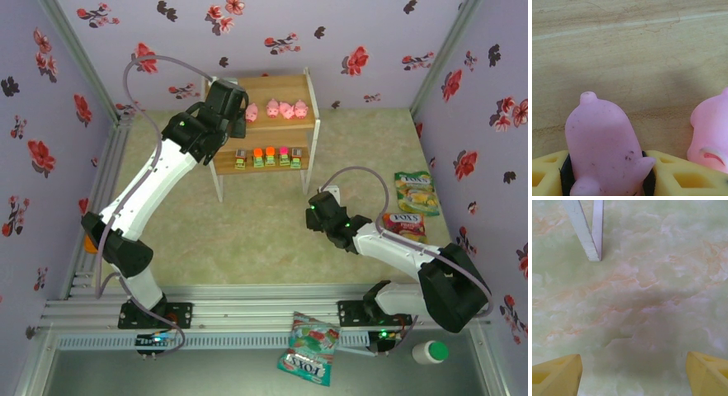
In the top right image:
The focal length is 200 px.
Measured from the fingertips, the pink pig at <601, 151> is 2.2 centimetres away.
